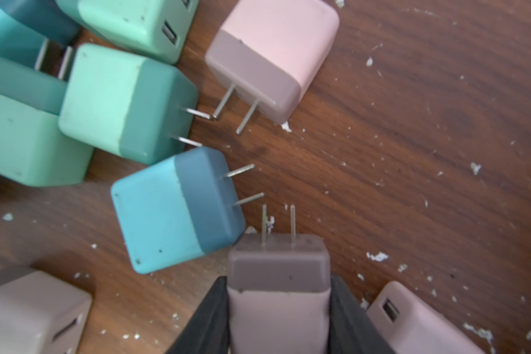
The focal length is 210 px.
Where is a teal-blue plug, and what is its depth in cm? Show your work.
Pixel: (174, 209)
Edge pixels: (173, 156), (205, 254)
Apparent size = √((205 - 173)² + (254 - 156)²) = 103 px
True size ≈ 4.3 cm
Depth = focal length · true size / apparent size = 210 · 4.3 / 103 = 8.8 cm
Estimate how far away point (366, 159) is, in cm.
11.5
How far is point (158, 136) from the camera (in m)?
0.094
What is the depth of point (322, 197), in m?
0.114
